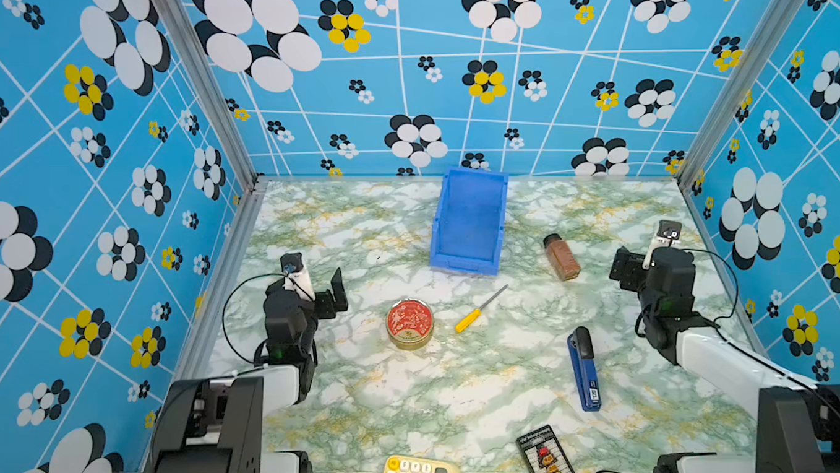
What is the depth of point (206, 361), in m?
0.930
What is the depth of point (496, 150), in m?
1.200
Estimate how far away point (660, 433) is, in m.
0.820
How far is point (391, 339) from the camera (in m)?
0.918
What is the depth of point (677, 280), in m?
0.674
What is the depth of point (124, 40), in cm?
79.3
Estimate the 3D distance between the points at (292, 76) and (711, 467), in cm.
103.7
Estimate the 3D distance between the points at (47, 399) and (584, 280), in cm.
96.8
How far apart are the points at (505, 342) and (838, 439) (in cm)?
54.1
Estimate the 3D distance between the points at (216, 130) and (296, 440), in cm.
73.2
